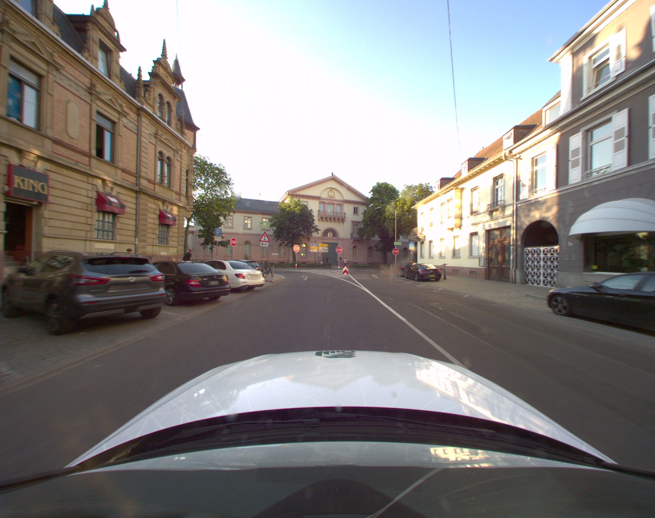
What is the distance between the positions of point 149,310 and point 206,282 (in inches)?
74.7

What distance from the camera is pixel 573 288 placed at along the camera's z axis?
6869 mm

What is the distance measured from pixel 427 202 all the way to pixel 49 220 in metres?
30.1

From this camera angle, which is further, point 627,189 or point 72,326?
point 627,189

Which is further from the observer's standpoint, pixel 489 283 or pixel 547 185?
pixel 489 283

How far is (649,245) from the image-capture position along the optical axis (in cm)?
1206

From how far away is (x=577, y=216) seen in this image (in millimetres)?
11556

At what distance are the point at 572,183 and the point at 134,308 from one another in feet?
57.7

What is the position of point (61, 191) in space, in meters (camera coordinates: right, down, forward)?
(-11.64, -2.82, 10.55)

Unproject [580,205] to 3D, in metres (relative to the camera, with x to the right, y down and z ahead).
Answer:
(11.49, -2.37, 11.36)

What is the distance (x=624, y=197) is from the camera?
964cm

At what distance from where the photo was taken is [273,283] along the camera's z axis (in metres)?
16.6

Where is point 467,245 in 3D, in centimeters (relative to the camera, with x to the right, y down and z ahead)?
(1136, -98, 2052)

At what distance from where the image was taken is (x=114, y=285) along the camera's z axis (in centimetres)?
487

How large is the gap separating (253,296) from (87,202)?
9.49 m

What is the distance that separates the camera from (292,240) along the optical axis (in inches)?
1528

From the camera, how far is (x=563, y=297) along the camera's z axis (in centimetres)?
715

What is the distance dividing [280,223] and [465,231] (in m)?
26.1

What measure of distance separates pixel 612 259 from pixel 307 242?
39838 millimetres

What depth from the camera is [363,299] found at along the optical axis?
9582 millimetres

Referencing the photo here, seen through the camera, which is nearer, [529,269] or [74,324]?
[74,324]

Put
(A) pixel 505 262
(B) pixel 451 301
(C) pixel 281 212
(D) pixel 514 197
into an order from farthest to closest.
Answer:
(C) pixel 281 212 > (A) pixel 505 262 > (D) pixel 514 197 > (B) pixel 451 301

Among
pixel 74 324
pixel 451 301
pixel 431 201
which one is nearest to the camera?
pixel 74 324
